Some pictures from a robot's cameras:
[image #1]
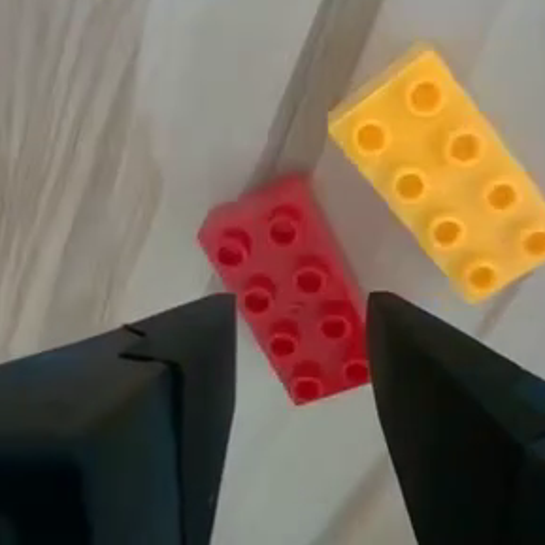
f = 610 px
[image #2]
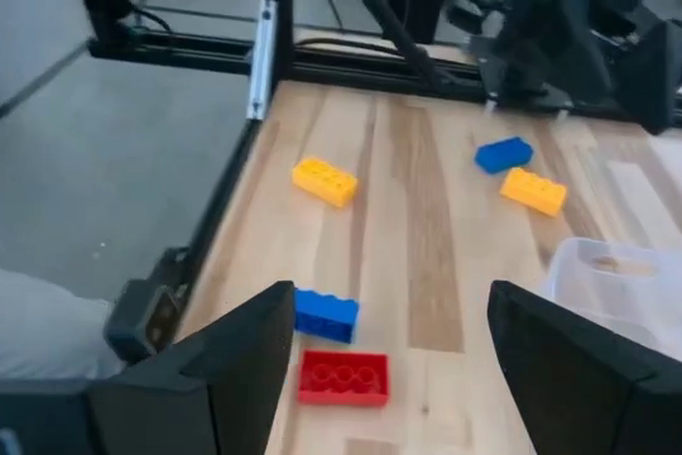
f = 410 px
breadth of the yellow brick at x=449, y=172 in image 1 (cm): 3.4
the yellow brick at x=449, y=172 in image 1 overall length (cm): 7.1
